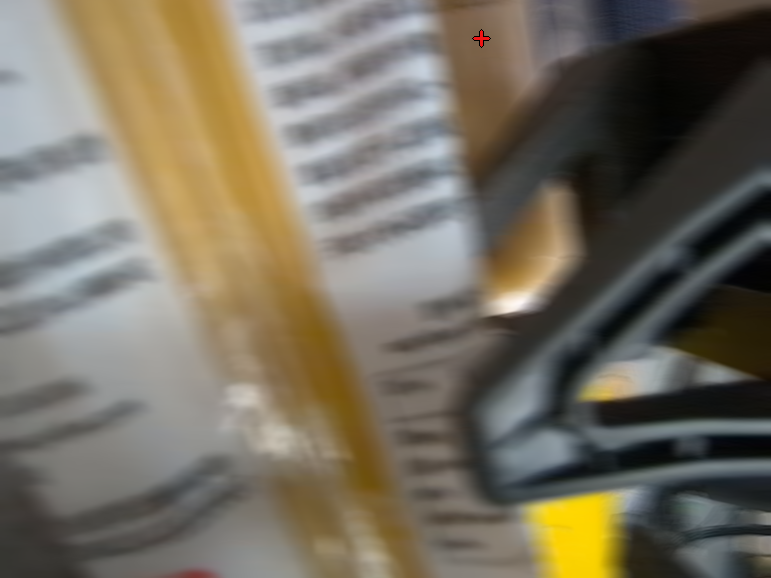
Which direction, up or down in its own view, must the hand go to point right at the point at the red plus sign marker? Up.
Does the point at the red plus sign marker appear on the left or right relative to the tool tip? Right.
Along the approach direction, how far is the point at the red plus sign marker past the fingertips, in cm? 7.8 cm.
